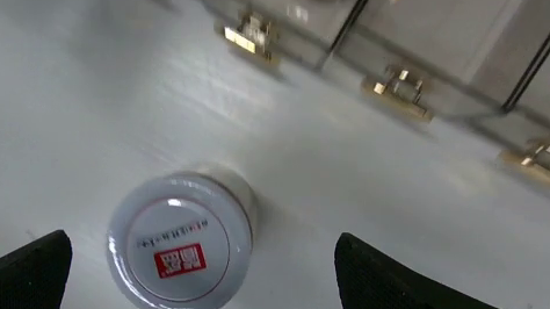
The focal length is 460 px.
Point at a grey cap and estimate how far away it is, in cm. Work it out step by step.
Pixel: (179, 248)
Opposite edges: (109, 264), (251, 230)
Size in the image = √((251 − 109)² + (264 − 230)²) = 146 px
Real size ≈ 6.1 cm
Distance = focal length × real size ÷ size in the image = 460 × 6.1 ÷ 146 = 19.2 cm
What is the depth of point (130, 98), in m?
0.281
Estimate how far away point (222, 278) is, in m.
0.186
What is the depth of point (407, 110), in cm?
22.7
